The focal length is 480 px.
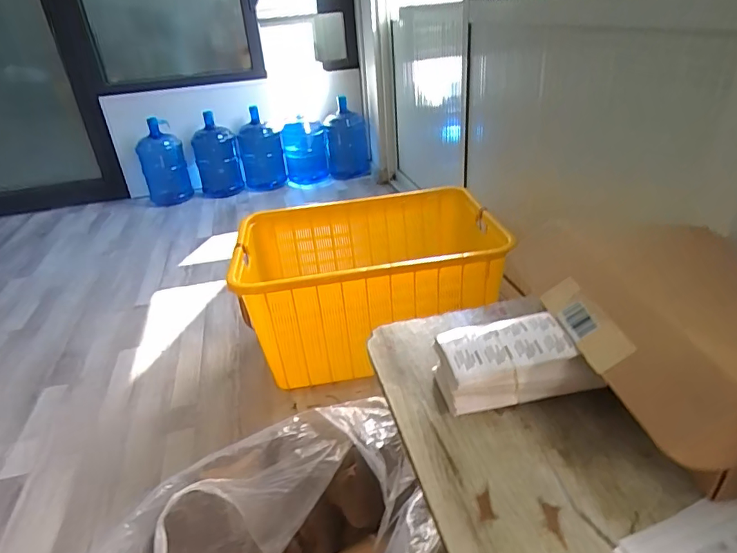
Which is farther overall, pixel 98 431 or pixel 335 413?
pixel 98 431

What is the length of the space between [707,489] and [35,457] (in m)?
1.496

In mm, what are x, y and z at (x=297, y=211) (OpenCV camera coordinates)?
(-240, -219, 1629)

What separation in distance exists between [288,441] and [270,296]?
47.9 centimetres

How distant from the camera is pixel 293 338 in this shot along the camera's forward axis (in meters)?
1.326

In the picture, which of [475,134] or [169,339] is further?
[475,134]

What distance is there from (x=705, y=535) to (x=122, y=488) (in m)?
1.281

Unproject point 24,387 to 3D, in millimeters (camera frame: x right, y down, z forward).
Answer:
(-1122, 361, 1575)

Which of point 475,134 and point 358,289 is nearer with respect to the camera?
point 358,289

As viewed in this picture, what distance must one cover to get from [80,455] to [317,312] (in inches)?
29.50

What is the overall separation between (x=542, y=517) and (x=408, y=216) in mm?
1339

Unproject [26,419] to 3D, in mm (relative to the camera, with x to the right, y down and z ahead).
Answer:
(-976, 407, 1374)

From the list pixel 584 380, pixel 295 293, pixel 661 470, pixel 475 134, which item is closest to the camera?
pixel 661 470

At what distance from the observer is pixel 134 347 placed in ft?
5.595

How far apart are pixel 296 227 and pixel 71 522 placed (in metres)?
1.027

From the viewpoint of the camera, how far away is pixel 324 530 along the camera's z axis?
0.772m

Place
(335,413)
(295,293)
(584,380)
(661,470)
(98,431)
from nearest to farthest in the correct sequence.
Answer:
(661,470) < (584,380) < (335,413) < (295,293) < (98,431)

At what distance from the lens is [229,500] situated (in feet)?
2.360

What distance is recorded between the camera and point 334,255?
5.764ft

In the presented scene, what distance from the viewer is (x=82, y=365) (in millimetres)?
1614

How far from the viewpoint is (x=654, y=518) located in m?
0.445

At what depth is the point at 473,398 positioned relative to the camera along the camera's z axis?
1.756 ft

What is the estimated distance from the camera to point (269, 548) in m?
0.687
